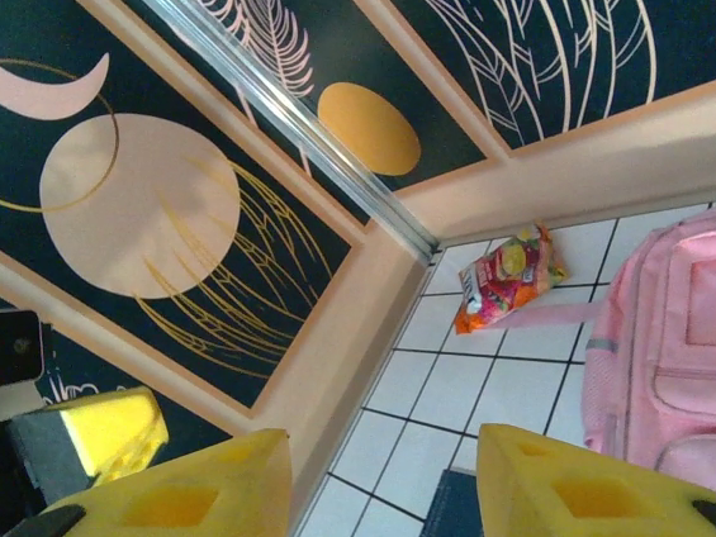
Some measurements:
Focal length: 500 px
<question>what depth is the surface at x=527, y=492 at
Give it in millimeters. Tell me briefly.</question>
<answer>Relative to the camera, the surface at x=527, y=492 sits at a depth of 65 mm.</answer>
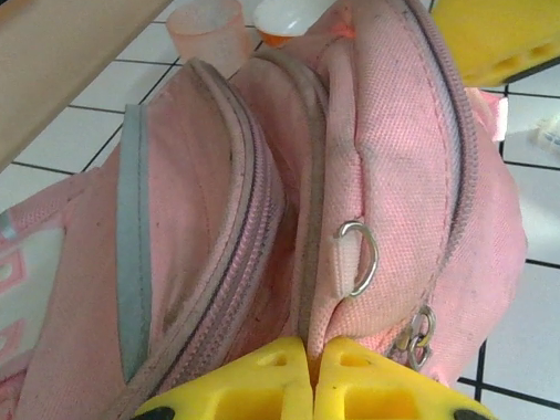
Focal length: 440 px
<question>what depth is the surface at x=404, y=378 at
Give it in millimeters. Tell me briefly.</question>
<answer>Relative to the camera, the surface at x=404, y=378 sits at a depth of 73 mm.</answer>
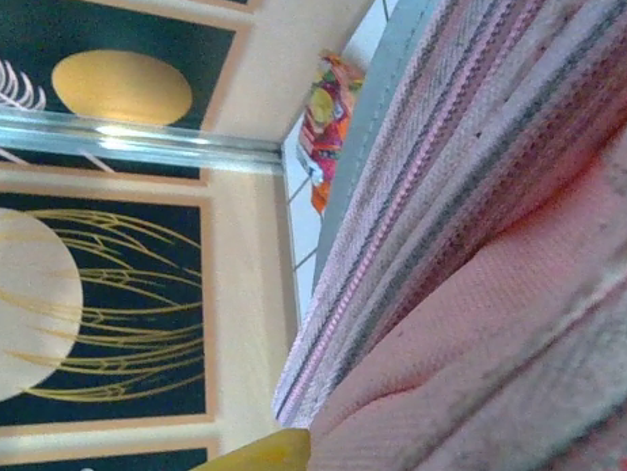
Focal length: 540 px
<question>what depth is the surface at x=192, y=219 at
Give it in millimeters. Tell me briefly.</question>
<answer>Relative to the camera, the surface at x=192, y=219 sits at a depth of 809 mm.</answer>
